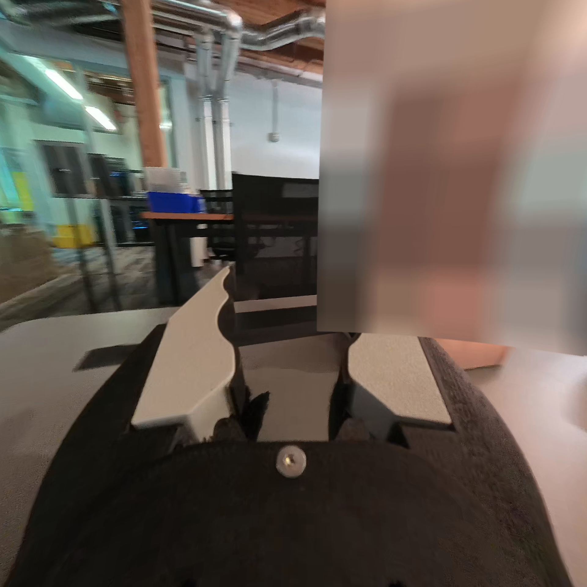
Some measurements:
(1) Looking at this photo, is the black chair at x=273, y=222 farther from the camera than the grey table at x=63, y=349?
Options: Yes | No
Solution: Yes
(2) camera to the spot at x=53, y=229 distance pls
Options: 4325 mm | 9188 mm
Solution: 4325 mm
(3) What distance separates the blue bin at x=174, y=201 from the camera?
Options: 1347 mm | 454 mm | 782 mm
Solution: 1347 mm
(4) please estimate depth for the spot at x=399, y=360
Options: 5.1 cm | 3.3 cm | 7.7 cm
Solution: 7.7 cm
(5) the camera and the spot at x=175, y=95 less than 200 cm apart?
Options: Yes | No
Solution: No
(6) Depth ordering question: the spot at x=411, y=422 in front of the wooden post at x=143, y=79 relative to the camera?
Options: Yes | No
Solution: Yes
